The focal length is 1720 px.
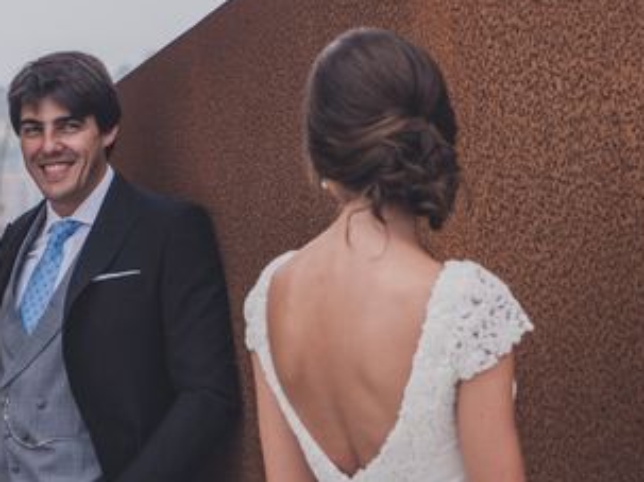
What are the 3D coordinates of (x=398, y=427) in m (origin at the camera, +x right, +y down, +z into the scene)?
(0.08, 0.20, 1.83)

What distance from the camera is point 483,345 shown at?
5.76 ft

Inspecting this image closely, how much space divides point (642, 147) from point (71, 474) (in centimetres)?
147

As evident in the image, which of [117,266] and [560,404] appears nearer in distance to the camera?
[560,404]

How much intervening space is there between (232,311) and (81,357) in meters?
0.53

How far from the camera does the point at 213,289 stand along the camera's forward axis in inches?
134

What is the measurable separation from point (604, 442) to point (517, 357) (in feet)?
0.98

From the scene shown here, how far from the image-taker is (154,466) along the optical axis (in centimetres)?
317

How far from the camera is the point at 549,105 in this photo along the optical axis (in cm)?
241

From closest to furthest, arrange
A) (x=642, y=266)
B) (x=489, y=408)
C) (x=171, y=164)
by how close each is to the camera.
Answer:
1. (x=489, y=408)
2. (x=642, y=266)
3. (x=171, y=164)

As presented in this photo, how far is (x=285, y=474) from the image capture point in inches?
81.7

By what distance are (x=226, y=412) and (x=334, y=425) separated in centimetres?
142

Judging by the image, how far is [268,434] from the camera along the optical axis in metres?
2.05

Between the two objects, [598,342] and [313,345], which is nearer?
[313,345]

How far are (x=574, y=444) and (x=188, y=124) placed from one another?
1950 mm

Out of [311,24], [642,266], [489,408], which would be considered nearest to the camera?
[489,408]

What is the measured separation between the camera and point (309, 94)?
1870 mm

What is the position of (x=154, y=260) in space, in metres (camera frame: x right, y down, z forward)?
(-0.33, 0.04, 3.34)

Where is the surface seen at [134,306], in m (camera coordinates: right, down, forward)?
(-0.35, 0.12, 3.26)

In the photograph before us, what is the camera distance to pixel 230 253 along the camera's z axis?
12.1 ft

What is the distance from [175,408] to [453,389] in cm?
154

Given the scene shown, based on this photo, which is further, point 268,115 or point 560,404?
point 268,115

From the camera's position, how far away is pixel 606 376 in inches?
89.5
